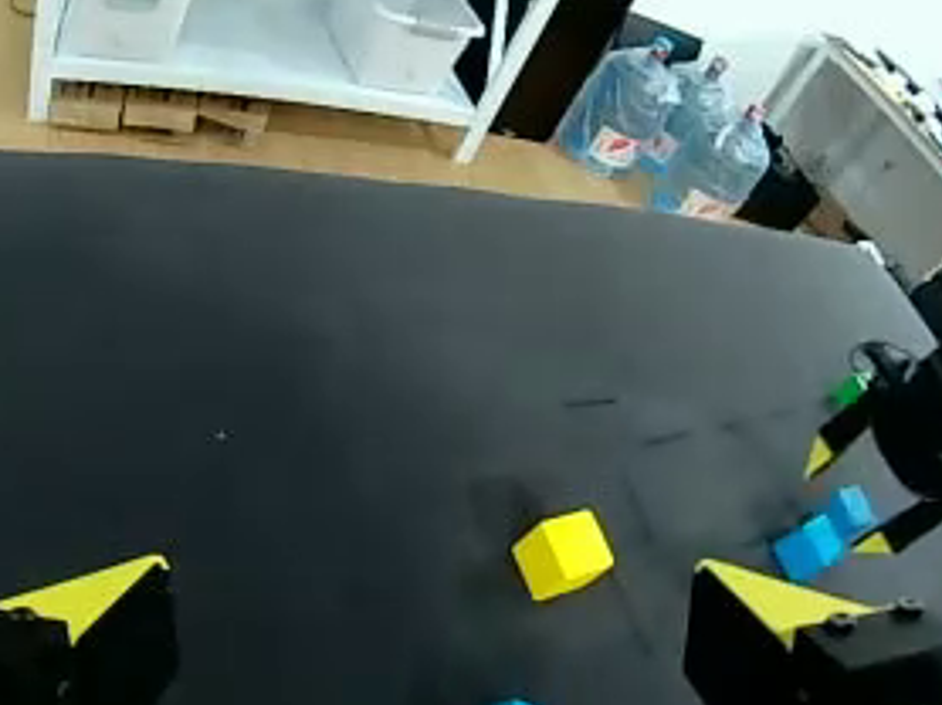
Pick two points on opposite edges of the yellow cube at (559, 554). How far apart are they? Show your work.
Real span ≈ 4.0 cm
Opposite edges: (521, 574), (600, 535)
Apparent span = √((600 − 521)² + (574 − 535)²) = 88 px
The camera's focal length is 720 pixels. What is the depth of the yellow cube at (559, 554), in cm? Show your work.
Distance from the camera = focal length × real span ÷ apparent span = 720 × 4.0 ÷ 88 = 32.7 cm
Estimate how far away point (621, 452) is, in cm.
39.7
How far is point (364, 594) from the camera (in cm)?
28.2
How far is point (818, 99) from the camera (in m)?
2.618
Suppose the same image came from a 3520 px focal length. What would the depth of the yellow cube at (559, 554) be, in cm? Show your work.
Distance from the camera = focal length × real span ÷ apparent span = 3520 × 4.0 ÷ 88 = 160.0 cm
